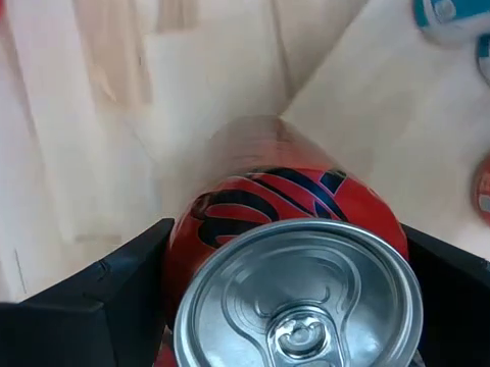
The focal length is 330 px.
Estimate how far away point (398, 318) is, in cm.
7.4
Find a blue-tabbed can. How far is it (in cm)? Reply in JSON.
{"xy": [454, 20], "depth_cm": 18.4}
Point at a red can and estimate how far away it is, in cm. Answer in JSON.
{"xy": [279, 181], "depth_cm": 7.5}
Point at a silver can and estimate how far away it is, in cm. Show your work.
Location: (302, 299)
Opposite edges: (186, 293), (420, 293)
Size in the image = 420 - 186 = 234 px
Physical size ≈ 5.1 cm
Distance from the camera = focal length × physical size / size in the image = 330 × 5.1 / 234 = 7.2 cm
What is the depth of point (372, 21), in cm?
21.8
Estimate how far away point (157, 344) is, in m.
0.083
